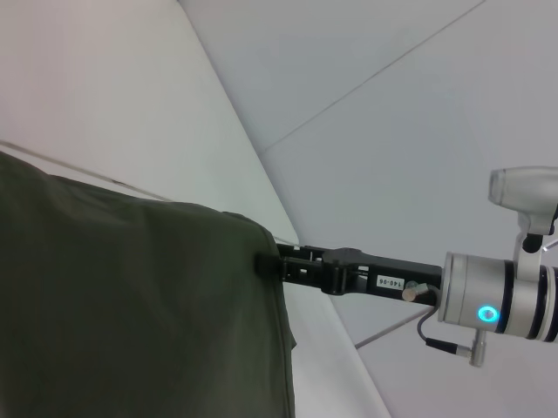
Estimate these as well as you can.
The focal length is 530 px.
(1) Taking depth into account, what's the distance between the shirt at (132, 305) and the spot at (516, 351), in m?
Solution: Approx. 0.629 meters
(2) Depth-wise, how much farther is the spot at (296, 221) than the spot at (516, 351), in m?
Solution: Approx. 0.174 meters
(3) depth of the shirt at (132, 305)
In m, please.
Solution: Approx. 0.326 meters
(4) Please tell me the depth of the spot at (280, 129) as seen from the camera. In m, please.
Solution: Approx. 0.979 meters
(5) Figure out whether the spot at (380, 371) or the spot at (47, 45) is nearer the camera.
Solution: The spot at (47, 45)
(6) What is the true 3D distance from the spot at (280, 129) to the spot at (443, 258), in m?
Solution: Approx. 0.370 meters
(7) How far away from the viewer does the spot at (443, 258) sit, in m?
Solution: Approx. 0.821 meters
